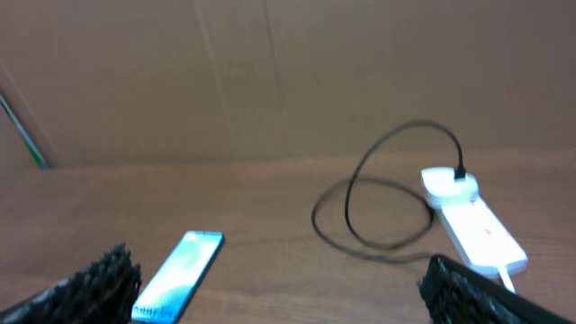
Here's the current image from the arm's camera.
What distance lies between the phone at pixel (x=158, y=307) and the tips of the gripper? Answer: approximately 14.2 inches
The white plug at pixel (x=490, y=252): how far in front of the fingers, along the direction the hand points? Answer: approximately 7.8 inches
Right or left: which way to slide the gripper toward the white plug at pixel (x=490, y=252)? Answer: right
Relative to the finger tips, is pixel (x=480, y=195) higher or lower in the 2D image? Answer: higher
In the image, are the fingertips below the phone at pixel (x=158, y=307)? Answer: no
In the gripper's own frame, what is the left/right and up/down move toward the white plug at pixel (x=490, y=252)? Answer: 9.6 inches to the right, 6.7 inches down
